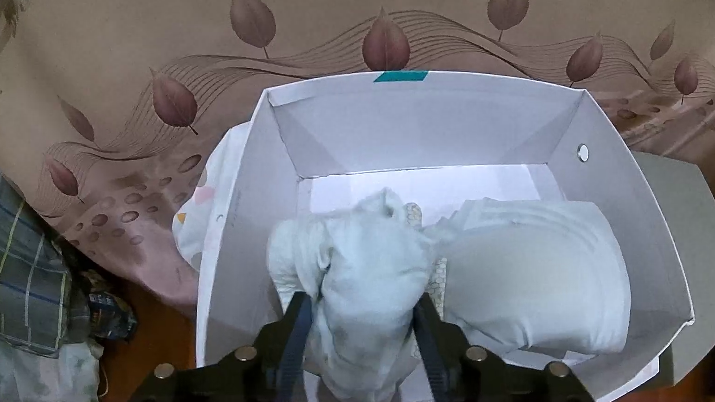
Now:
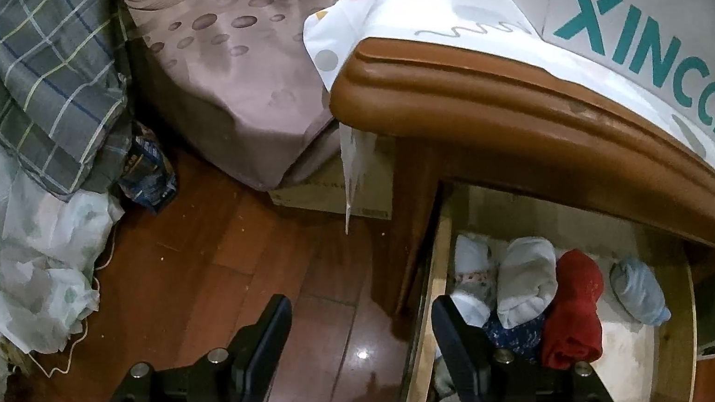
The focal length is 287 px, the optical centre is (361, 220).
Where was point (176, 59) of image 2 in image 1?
[93, 250]
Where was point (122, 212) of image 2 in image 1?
[101, 348]
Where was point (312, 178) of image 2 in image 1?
hidden
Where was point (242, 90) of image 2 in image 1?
[153, 272]
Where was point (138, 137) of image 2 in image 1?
[91, 295]
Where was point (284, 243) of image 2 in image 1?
hidden
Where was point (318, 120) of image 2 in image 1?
hidden
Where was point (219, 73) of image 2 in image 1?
[130, 259]
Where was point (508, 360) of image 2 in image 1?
on the gripper
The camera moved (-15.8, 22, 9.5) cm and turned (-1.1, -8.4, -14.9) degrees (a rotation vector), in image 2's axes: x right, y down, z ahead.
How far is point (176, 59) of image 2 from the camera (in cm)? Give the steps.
Same point in image 1: (93, 250)
Lens distortion: too large to triangulate
Estimated depth ≈ 39.4 cm
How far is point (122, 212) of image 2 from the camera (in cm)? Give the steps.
Same point in image 1: (101, 348)
Lens distortion: too large to triangulate
Estimated depth ≈ 63.8 cm
